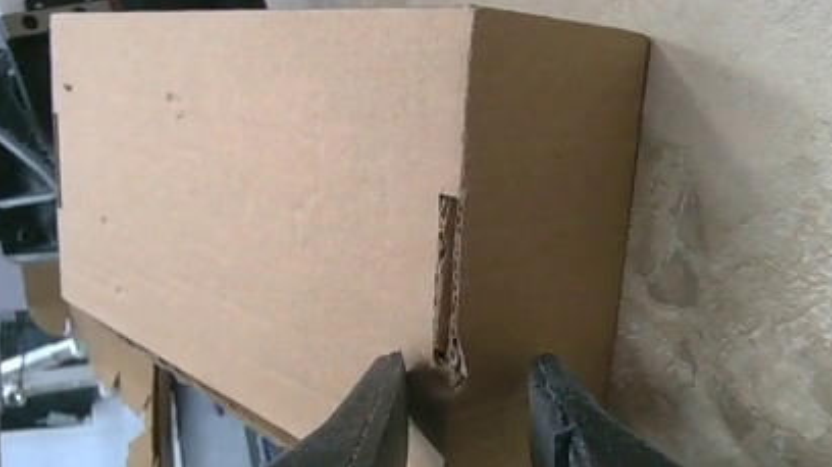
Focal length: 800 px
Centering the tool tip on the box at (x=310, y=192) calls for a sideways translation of 3.4 cm left.
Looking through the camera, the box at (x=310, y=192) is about 16.4 cm away.
